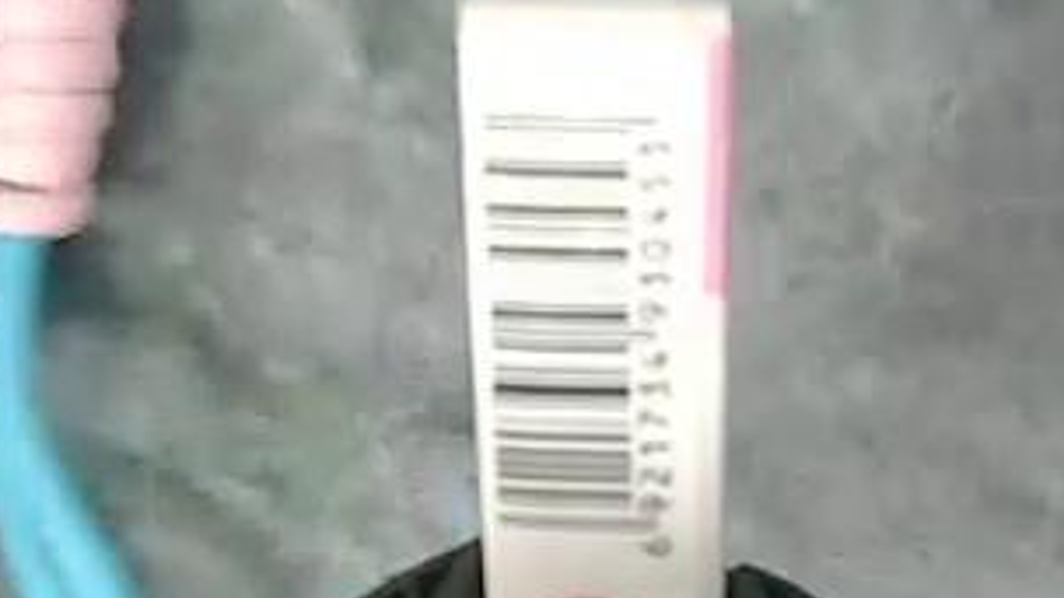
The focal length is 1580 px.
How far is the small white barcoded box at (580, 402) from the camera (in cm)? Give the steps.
Physical span ≈ 1.8 cm
Endpoints: (474, 402), (726, 402)
Apparent span = 726 − 474 = 252 px
Distance from the camera = focal length × physical span / apparent span = 1580 × 1.8 / 252 = 11.3 cm
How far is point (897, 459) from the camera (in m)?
0.20
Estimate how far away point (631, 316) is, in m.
0.11
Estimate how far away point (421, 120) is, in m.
0.19
